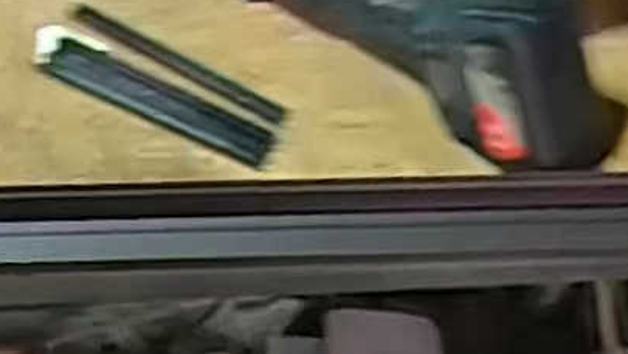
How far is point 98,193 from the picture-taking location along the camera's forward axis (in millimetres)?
755

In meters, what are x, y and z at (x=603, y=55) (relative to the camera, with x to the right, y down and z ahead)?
(0.207, -0.087, 0.855)

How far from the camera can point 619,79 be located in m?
0.84

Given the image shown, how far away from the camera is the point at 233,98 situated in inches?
31.07

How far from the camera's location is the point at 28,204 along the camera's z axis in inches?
29.37

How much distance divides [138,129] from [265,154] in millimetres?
86

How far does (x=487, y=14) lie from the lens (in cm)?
73.1

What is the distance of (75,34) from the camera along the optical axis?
0.80 metres

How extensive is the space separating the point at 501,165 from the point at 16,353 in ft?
1.80

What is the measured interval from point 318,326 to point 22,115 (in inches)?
18.61

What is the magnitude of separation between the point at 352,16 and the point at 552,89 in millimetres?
145

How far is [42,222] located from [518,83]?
1.076 feet

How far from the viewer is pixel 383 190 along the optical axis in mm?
772

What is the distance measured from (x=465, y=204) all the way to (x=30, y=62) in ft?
1.02

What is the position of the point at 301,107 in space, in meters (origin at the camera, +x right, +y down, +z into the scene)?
(-0.009, -0.047, 0.793)

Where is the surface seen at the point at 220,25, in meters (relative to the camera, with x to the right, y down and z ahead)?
(-0.068, -0.109, 0.835)

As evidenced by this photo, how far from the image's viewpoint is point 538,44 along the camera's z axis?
2.371ft

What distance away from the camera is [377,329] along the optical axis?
43.09 inches
